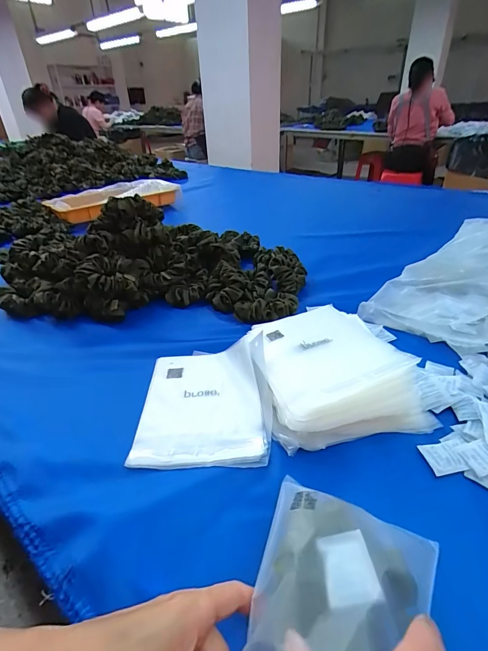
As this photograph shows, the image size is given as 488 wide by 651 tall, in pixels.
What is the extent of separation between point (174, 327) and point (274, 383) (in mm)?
238

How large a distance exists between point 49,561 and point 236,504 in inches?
6.23

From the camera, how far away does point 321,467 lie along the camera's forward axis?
34.6cm

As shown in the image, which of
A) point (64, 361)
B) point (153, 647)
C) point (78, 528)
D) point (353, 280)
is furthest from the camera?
point (353, 280)

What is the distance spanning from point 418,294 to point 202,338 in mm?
382

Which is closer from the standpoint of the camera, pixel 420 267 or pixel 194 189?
pixel 420 267

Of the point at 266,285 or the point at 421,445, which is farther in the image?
the point at 266,285

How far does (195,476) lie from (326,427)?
0.139 meters

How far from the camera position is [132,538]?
0.295 m

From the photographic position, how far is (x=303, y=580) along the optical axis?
217mm

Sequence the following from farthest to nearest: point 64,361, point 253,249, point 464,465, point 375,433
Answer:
1. point 253,249
2. point 64,361
3. point 375,433
4. point 464,465

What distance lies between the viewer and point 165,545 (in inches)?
11.43

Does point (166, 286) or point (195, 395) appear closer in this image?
point (195, 395)

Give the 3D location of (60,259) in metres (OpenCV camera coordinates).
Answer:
(-0.327, -0.117, 0.624)

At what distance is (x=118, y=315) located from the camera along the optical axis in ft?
1.958

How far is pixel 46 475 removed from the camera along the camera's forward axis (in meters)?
0.351

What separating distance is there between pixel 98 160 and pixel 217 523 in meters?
1.986

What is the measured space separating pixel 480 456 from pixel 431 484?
0.186 feet

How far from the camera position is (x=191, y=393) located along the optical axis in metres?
0.445

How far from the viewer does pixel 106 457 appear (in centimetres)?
37.1

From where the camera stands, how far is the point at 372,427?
14.52 inches

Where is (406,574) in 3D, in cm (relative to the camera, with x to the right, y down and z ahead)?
(10.9, 16.7, 23.4)

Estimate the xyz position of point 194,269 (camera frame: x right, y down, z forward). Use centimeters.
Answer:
(-9.5, -10.8, 67.7)
